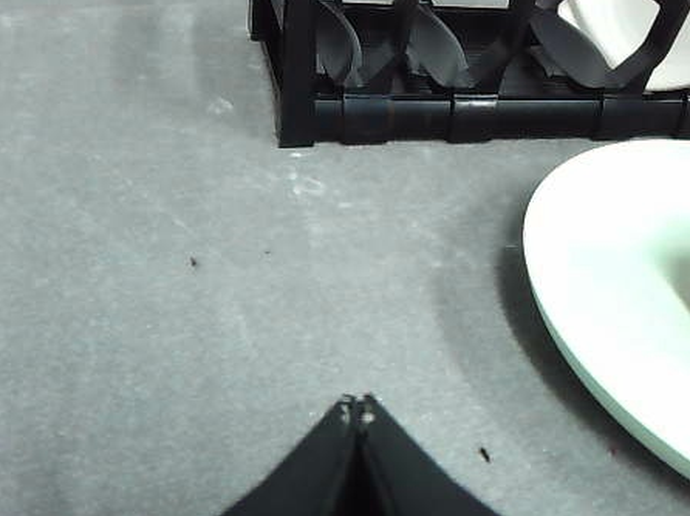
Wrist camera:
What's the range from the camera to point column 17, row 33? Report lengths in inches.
14.7
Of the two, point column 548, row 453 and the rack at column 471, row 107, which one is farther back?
rack at column 471, row 107
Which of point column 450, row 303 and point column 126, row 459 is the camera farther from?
point column 450, row 303
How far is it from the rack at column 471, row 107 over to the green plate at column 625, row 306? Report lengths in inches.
5.0
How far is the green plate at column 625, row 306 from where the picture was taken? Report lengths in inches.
10.7
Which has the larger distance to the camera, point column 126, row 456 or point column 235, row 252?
point column 235, row 252
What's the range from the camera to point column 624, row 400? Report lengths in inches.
8.2
